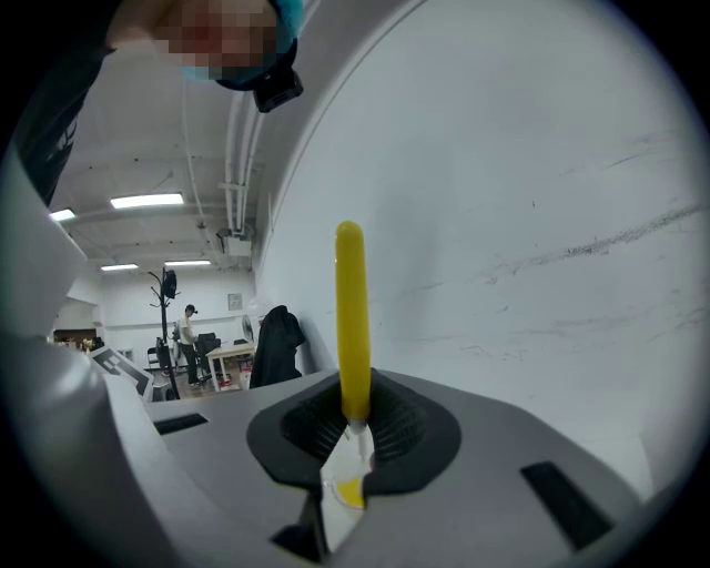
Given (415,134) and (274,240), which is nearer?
(415,134)

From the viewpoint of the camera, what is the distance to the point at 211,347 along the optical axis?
2.60m

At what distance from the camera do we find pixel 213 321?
457.1 centimetres

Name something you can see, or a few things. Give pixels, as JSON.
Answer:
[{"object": "handle", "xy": [353, 323]}]

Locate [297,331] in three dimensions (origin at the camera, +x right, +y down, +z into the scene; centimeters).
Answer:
(-35.4, 27.4, 93.1)

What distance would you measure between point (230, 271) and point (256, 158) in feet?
15.13

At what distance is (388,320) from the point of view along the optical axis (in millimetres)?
445

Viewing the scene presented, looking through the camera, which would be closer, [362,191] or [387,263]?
[387,263]

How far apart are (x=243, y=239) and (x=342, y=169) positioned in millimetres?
3741

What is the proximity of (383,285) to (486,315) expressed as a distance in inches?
10.38

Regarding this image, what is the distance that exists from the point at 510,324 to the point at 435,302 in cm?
15.0

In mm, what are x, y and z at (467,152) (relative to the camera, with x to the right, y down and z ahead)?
(214, -259, 243)

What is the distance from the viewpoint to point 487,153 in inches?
8.42

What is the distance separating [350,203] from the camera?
571mm

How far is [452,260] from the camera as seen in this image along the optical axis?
0.30 meters

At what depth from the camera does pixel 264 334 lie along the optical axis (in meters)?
0.77

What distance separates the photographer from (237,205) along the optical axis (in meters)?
2.12

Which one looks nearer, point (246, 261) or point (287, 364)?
point (287, 364)
